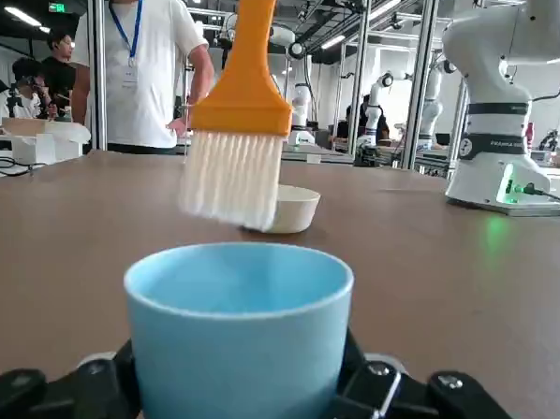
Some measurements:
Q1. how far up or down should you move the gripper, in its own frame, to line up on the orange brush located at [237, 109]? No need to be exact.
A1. In the end effector's frame, the vertical correction needed to align with the orange brush located at [237, 109] is 0.10m up.

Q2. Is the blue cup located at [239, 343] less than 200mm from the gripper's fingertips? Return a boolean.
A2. True

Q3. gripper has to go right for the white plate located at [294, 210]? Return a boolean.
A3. True

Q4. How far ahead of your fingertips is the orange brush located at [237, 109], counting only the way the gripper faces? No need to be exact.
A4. The approach depth from the fingertips to the orange brush located at [237, 109] is about 0.04m.

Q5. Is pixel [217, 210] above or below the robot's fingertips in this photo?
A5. Pixel [217, 210] appears above the robot's fingertips in the photo.

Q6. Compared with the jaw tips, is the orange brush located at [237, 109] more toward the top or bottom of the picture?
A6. The orange brush located at [237, 109] is nearer the top of the picture than the jaw tips.

